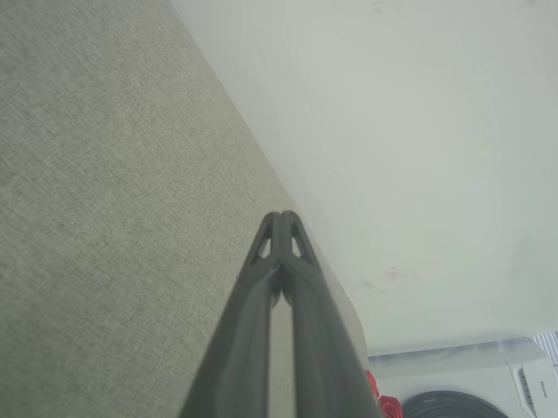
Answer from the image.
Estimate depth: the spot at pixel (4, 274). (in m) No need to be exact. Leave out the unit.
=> 0.13
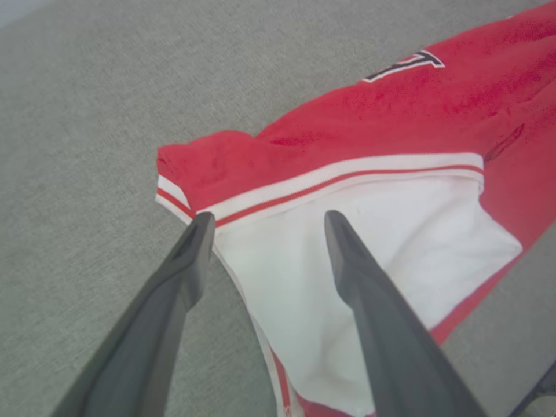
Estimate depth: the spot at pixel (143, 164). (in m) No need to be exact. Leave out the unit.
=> 0.19
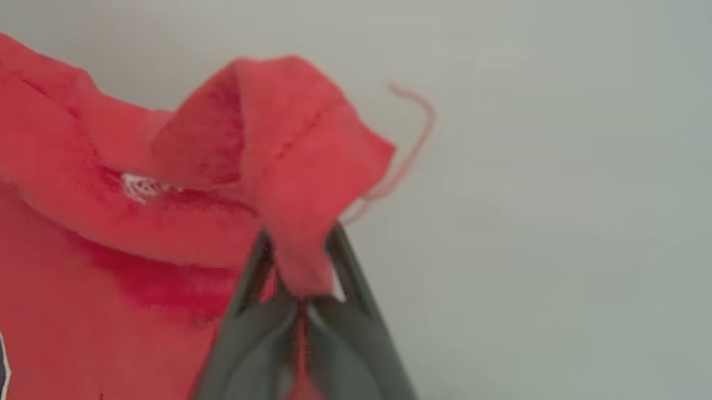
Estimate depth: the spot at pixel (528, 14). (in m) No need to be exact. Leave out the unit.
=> 0.24
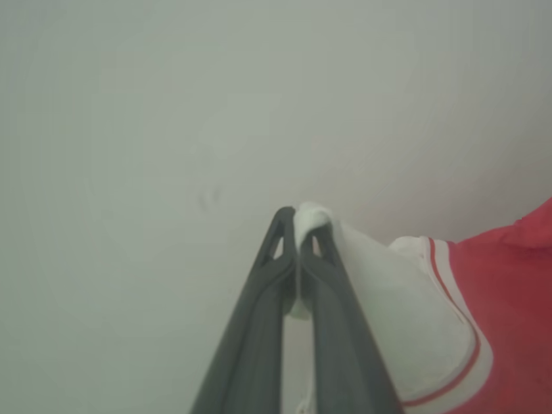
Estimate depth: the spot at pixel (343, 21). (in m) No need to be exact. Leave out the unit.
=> 0.25
